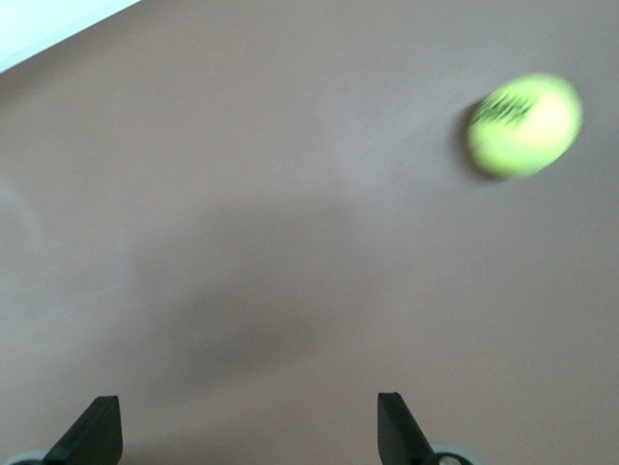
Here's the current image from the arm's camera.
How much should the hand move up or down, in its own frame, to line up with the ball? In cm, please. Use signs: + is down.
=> -12.4
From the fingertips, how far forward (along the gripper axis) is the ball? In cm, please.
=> 14.7
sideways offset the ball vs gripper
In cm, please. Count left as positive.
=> -18.0
